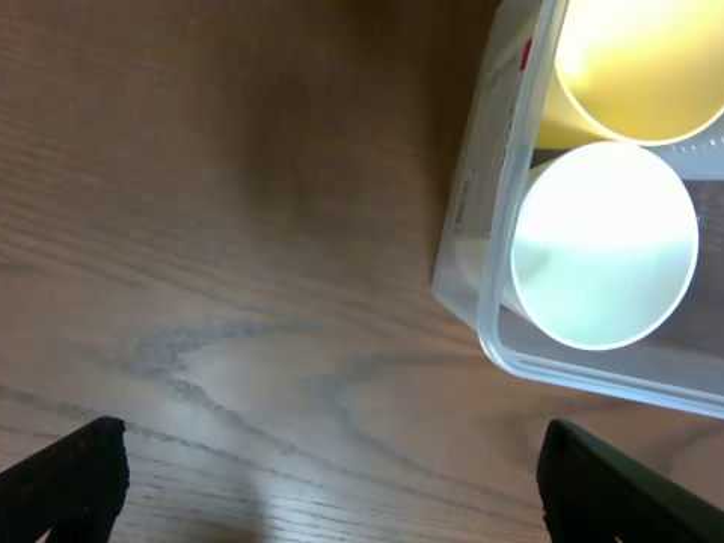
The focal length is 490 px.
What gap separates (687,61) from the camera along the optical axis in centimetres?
21.5

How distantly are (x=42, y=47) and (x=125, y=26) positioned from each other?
1.61 inches

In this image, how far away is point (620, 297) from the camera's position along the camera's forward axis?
0.198 m

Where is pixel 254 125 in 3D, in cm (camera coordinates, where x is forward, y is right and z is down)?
(24.7, -5.5, -7.4)

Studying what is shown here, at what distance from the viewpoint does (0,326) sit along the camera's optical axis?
234mm

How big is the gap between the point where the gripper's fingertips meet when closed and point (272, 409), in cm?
17.7

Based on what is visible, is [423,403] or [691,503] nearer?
[691,503]

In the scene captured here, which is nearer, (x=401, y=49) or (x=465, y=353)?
(x=401, y=49)

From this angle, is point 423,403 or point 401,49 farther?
point 423,403

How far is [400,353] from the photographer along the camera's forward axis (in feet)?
0.893

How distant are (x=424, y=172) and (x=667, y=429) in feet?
0.707

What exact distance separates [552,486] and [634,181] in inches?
5.51

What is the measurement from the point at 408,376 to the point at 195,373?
11.5 centimetres

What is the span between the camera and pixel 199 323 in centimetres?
25.1

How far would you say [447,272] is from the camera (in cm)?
26.0

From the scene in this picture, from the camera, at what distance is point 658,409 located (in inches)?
11.99

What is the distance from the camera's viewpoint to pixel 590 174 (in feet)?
0.612

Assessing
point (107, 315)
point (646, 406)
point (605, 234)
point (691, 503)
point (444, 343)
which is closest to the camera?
point (691, 503)

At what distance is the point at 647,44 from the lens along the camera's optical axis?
22.7cm

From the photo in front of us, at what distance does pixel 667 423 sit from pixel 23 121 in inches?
15.50

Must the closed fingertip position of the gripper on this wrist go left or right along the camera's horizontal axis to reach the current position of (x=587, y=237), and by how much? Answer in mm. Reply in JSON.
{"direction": "right", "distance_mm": 94}

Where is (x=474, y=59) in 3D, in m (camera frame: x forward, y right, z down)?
(0.265, 0.059, -0.112)

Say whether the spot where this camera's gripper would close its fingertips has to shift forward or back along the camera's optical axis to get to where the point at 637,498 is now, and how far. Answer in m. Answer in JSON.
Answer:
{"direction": "back", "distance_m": 0.026}

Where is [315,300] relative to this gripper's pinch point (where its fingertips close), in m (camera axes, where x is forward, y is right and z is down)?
(0.167, -0.017, -0.019)

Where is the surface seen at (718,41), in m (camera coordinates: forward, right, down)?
(0.205, 0.141, -0.091)

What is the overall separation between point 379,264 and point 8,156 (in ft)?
0.633

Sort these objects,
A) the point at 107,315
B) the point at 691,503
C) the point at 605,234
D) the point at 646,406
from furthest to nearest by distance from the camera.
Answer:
the point at 646,406
the point at 107,315
the point at 605,234
the point at 691,503
